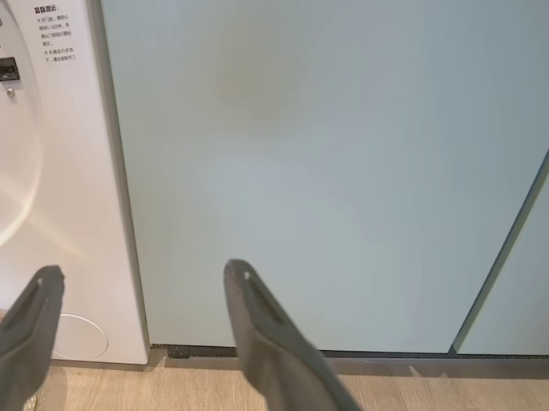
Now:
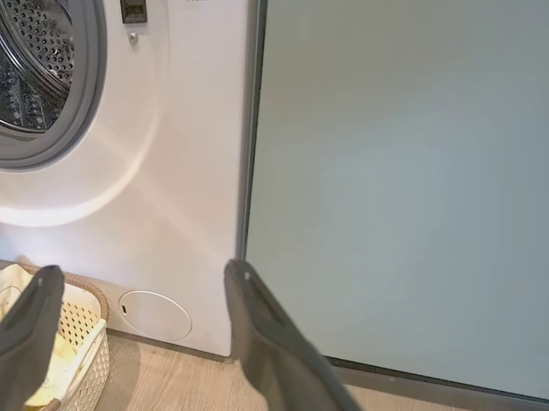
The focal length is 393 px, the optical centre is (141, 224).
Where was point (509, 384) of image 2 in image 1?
[372, 345]
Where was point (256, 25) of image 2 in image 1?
[106, 77]
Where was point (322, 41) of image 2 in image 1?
[157, 87]
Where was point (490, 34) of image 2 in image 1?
[273, 72]
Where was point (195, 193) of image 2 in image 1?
[86, 218]
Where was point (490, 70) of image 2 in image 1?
[281, 98]
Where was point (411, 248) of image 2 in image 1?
[264, 241]
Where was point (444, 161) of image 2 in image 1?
[268, 169]
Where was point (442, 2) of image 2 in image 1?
[234, 52]
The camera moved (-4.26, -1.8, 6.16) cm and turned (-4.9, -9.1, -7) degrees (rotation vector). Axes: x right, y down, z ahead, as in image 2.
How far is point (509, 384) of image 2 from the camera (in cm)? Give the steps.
In image 1: (372, 345)
Lens distortion: too large to triangulate
Estimated depth ≈ 42.3 cm
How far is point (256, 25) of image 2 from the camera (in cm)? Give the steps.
In image 1: (106, 77)
Lens distortion: small
Corrected for the turn = (106, 77) rotated by (4.9, 9.1, 7) degrees = (189, 38)
Shift in x = 189 − 256 = -67 px
Pixels from centre = 189 − 141 = 48 px
Depth = (focal length × move right − pixels from centre × move ahead) ÷ shift = (393 × (-4.26) − 48 × 6.16) ÷ (-67) = (-1674.18 − 295.68) ÷ (-67) = -1969.86 ÷ (-67) = 29.4 cm
